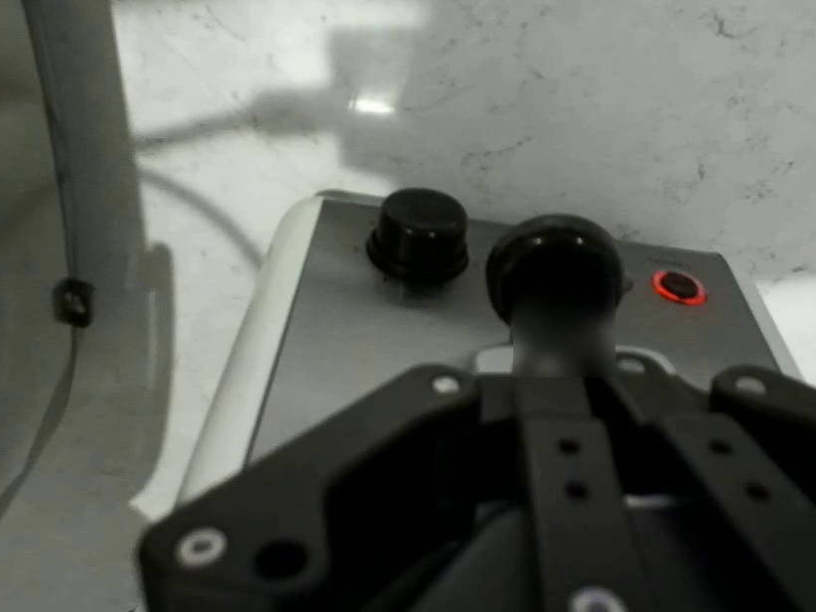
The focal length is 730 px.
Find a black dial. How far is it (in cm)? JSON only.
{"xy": [421, 229], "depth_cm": 19.3}
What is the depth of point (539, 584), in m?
0.072
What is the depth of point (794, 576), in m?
0.073
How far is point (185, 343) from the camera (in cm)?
29.7
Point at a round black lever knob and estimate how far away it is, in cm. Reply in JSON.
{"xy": [556, 245], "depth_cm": 16.3}
